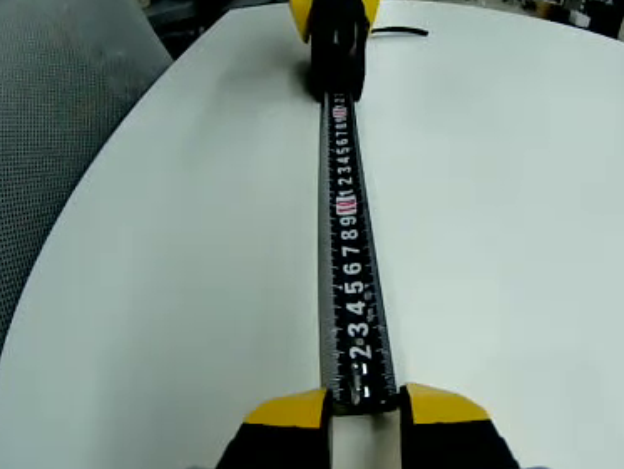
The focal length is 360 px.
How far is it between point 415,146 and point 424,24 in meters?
0.331

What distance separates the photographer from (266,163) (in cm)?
23.0

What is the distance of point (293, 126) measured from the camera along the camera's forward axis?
0.257 m

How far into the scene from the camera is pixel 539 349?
0.427 ft

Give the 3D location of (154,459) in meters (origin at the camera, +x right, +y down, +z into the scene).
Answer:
(-0.070, 0.093, 0.116)

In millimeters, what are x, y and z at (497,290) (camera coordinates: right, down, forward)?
(89, 28, 153)

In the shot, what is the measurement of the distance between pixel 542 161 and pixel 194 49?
1.430ft

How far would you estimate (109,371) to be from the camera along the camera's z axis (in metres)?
0.143

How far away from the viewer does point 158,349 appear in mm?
150

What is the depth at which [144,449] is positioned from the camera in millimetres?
119

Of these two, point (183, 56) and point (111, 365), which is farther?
point (183, 56)

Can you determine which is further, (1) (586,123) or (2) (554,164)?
(1) (586,123)

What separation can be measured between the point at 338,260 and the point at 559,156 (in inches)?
7.74

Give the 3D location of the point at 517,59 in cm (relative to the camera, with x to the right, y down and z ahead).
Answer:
(24.8, -21.9, 34.5)

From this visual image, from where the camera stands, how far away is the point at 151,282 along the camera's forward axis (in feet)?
0.574

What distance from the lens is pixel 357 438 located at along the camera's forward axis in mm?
118

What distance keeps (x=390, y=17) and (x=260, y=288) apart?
0.479 metres

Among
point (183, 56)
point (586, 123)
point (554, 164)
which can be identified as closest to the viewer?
point (554, 164)

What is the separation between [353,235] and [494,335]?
82mm

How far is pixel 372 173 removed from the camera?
0.215 m

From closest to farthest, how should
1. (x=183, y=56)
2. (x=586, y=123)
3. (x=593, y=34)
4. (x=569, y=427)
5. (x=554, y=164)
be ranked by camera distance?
1. (x=569, y=427)
2. (x=554, y=164)
3. (x=586, y=123)
4. (x=183, y=56)
5. (x=593, y=34)

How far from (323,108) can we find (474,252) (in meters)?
0.158

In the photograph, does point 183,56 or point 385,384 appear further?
point 183,56
